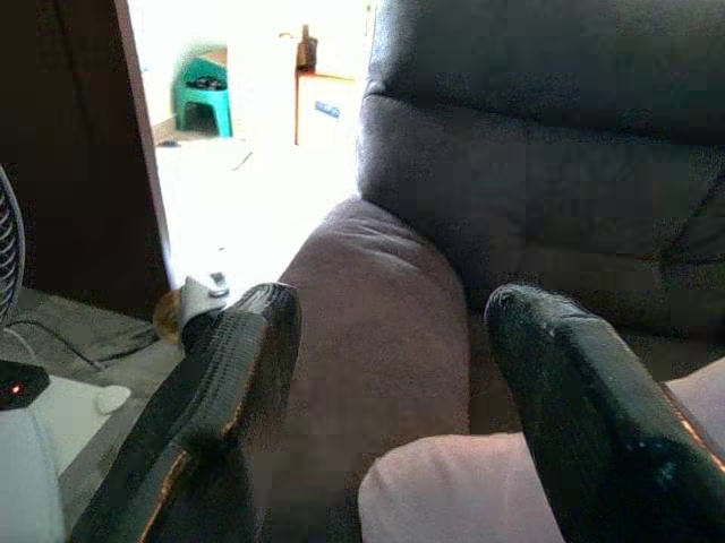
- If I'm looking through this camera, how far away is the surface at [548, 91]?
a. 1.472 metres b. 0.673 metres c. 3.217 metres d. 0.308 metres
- b. 0.673 metres
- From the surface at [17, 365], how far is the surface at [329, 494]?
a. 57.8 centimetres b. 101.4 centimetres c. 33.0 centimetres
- a. 57.8 centimetres
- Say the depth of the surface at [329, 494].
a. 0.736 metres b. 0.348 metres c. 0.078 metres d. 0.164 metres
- b. 0.348 metres
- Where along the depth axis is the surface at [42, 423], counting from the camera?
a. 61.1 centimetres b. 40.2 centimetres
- a. 61.1 centimetres
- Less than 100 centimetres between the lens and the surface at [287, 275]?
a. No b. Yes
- b. Yes
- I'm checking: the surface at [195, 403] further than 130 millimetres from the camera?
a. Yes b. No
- b. No
